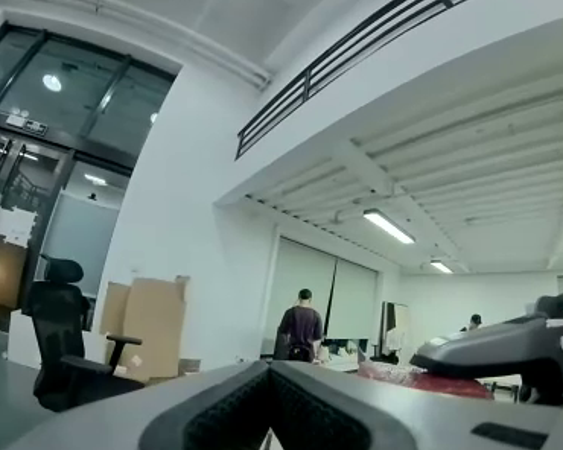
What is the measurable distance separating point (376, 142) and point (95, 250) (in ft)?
11.31

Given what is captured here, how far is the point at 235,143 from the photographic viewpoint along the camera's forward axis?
3.64 metres

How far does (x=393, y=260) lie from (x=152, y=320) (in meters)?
5.57

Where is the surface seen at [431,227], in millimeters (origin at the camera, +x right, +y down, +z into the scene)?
(2239, -6, 3146)

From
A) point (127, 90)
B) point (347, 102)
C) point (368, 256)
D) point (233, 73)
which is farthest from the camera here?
point (368, 256)

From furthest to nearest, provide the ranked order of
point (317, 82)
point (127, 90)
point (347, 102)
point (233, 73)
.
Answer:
point (233, 73)
point (127, 90)
point (317, 82)
point (347, 102)

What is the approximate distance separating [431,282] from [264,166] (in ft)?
18.44

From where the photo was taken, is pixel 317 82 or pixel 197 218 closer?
pixel 317 82

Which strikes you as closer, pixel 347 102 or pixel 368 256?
pixel 347 102

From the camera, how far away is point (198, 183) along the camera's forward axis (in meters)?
3.17

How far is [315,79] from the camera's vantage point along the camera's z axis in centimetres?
240.3

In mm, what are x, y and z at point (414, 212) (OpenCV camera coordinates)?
(1755, -198, 2847)

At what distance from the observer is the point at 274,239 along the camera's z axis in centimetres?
380.3

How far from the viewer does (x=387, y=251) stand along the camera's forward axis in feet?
16.52

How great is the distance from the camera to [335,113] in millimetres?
1574

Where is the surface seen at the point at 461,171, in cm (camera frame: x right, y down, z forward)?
(181.8, -58.2, 202.0)

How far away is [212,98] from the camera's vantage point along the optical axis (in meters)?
3.54

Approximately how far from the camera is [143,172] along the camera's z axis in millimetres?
2731

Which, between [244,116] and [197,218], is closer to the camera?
[197,218]

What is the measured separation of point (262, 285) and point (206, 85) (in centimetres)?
347.0

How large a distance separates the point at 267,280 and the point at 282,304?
62.5 centimetres

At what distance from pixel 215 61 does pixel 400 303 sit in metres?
7.06

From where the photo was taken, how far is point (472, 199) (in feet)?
7.85
